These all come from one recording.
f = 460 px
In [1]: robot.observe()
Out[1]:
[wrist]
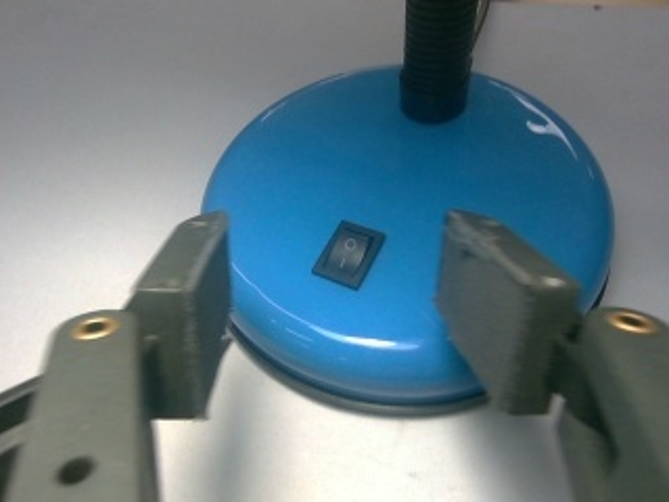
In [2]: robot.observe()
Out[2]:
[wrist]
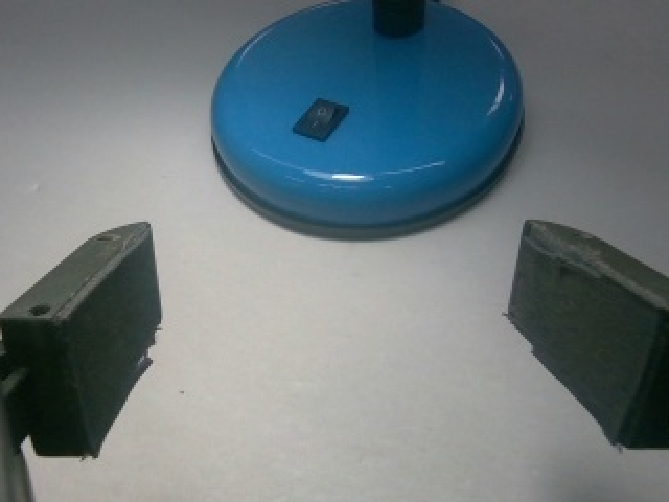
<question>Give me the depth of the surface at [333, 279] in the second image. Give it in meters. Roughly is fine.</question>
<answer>0.17 m</answer>
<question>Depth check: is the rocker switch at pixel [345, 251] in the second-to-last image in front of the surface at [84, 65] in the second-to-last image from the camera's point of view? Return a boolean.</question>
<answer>true</answer>
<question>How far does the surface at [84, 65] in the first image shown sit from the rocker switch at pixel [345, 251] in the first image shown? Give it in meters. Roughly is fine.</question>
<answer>0.22 m</answer>
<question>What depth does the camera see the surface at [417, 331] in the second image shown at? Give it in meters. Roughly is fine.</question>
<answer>0.16 m</answer>
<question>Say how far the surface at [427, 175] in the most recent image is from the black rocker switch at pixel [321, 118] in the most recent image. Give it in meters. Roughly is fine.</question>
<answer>0.05 m</answer>
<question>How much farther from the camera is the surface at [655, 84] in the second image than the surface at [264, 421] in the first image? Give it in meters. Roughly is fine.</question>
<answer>0.08 m</answer>
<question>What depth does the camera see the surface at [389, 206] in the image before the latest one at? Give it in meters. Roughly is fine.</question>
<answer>0.15 m</answer>
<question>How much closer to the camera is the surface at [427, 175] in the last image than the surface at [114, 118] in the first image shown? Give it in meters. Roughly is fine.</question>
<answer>0.06 m</answer>
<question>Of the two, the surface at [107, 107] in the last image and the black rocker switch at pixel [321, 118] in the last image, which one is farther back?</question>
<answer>the surface at [107, 107] in the last image</answer>
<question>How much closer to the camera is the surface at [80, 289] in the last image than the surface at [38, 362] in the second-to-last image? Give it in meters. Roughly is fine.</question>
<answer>0.09 m</answer>
